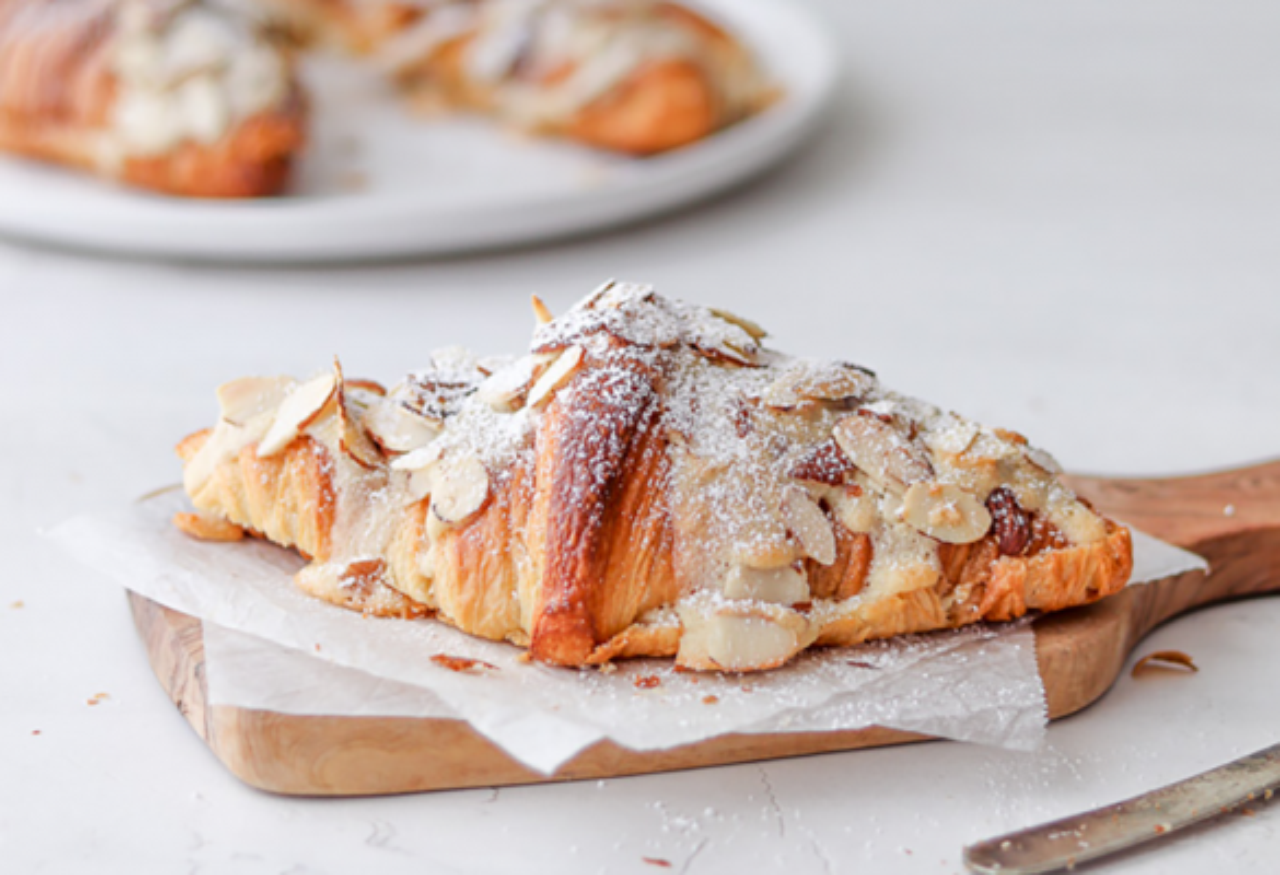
The estimated depth of the golden brown pastry located at (653,493) from the camera is 38.6 cm.
The white parchment paper located at (532,694) has a depth from the camera of 37.3 cm.
Along the camera's viewing axis, the sliced almond located at (740,637) is 37.8 cm out.
The estimated depth of the spot at pixel (729,458) from the camera is 38.7 cm.
The spot at pixel (49,609) lies at roughly 43.7 cm from the camera.
The spot at pixel (77,475) lies at roughly 50.0 cm from the camera.
The sliced almond located at (740,637) and the white parchment paper located at (532,694) sit about 3.4 cm from each other.
